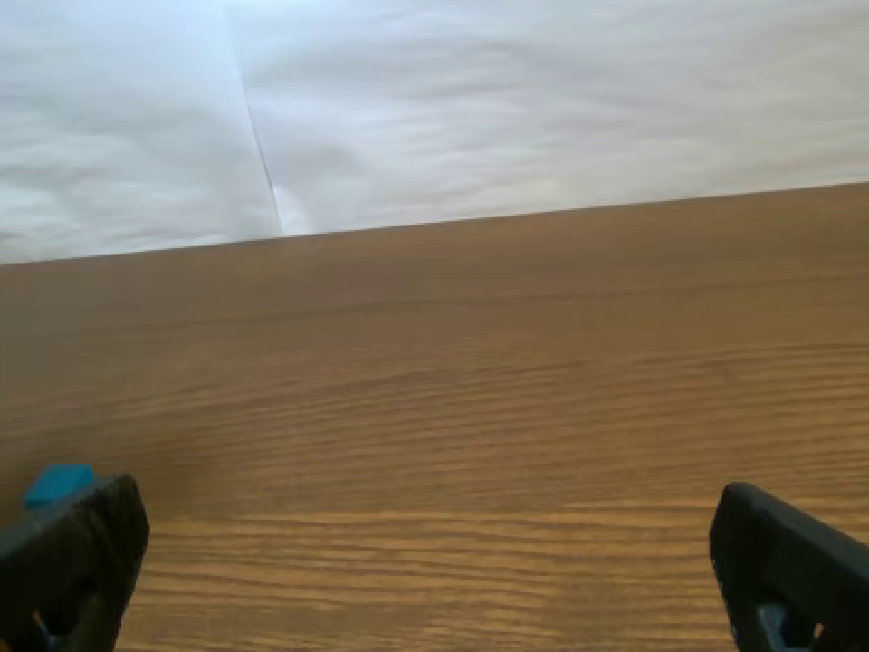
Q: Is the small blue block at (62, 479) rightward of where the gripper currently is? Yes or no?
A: No
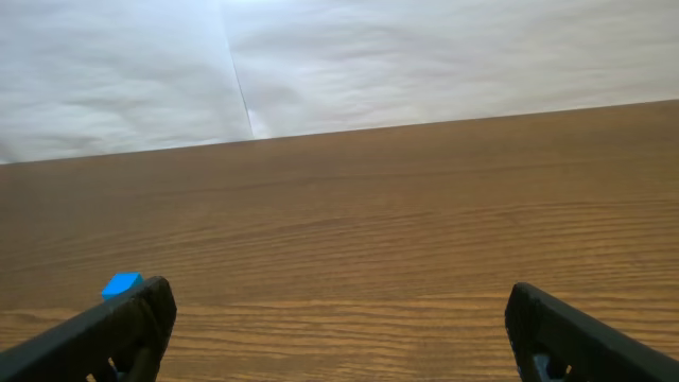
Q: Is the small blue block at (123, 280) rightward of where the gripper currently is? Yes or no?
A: No
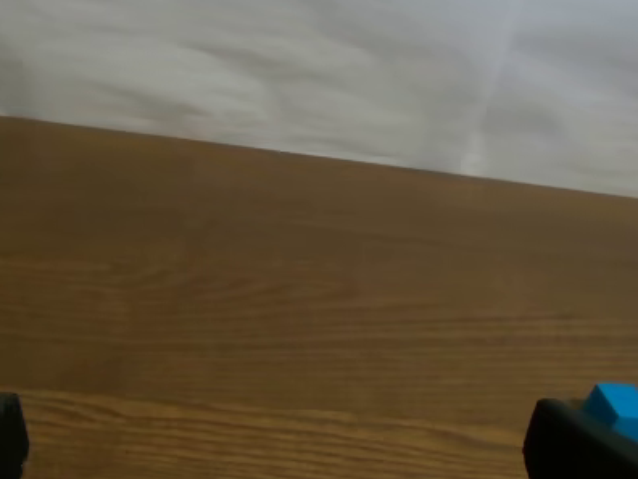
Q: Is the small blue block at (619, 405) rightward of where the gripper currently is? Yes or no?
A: Yes
